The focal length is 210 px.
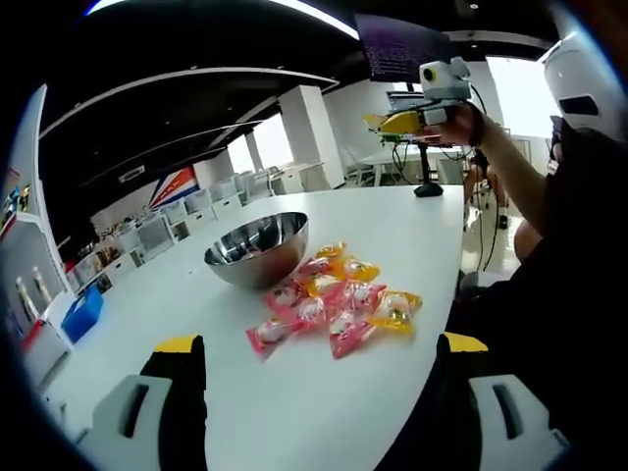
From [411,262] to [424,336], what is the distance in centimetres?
14.5

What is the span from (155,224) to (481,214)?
3648 millimetres

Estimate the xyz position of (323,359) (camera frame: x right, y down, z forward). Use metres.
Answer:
(0.002, 0.129, 0.195)

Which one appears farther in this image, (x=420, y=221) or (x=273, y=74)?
(x=273, y=74)

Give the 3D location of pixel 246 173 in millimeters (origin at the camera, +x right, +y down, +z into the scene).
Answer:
(-1026, -906, 2614)

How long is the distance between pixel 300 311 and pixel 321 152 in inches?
168.30

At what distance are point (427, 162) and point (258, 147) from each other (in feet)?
18.72

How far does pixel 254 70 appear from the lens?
2333 mm

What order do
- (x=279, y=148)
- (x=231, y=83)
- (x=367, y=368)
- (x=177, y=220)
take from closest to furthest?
(x=367, y=368), (x=177, y=220), (x=231, y=83), (x=279, y=148)

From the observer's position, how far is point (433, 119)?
0.692ft

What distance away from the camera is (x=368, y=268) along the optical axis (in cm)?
30.9

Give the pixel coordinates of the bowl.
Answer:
(257, 249)

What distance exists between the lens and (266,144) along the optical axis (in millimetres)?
5402

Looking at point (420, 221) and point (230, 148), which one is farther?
point (230, 148)

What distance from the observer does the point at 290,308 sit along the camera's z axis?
0.878ft

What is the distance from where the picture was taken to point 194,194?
209.7 centimetres

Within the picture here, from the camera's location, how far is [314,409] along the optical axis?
0.14 metres

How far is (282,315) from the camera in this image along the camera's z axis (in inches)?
9.86
